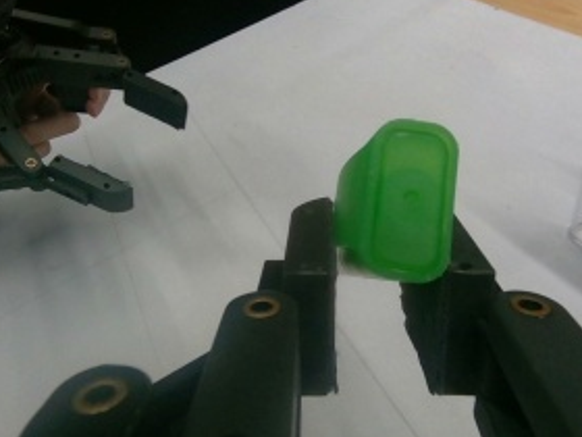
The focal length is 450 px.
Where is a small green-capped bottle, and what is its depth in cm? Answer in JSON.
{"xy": [398, 204], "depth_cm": 7.6}
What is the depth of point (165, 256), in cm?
29.9
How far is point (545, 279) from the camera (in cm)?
22.9
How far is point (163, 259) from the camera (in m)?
0.298
